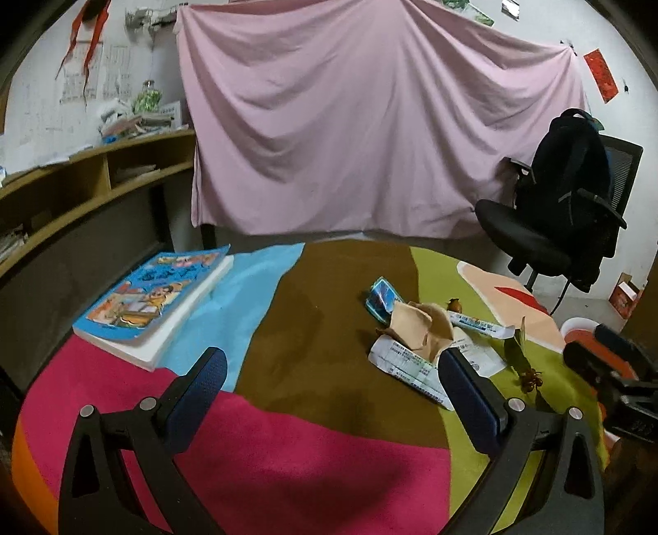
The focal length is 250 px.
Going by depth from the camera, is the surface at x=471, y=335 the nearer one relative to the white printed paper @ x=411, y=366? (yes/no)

No.

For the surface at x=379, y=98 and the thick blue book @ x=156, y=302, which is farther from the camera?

My answer is the surface at x=379, y=98.

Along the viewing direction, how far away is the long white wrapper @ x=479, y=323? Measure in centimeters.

Roughly 21.0 centimeters.

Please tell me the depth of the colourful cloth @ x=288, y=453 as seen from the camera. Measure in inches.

About 4.6 inches.

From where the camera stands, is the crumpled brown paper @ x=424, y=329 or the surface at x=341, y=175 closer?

Closer: the crumpled brown paper @ x=424, y=329

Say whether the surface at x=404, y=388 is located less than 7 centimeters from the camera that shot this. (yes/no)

No.

